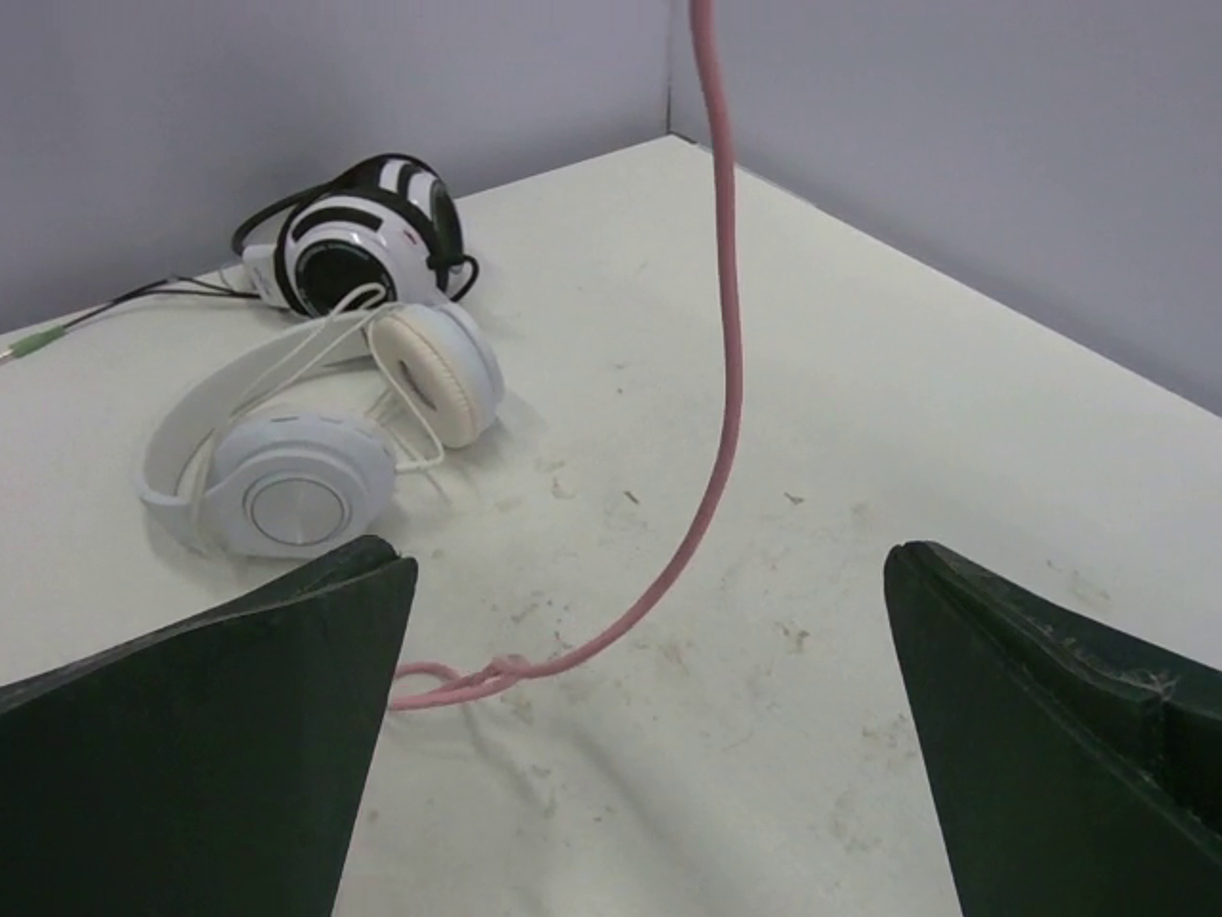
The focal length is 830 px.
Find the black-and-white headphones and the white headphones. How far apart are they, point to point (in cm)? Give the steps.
Black-and-white headphones: at (373, 224), depth ≈ 51.3 cm
White headphones: at (300, 469), depth ≈ 38.9 cm
Difference in the image plane ≈ 15.0 cm
Depth difference = 51.3 - 38.9 = 12.4 cm
Straight-line distance = √(difference in the image plane² + depth difference²) = √(15.0² + 12.4²) = 19.5 cm
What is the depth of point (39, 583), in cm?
41.3
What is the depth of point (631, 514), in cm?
46.1
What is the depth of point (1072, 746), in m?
0.085
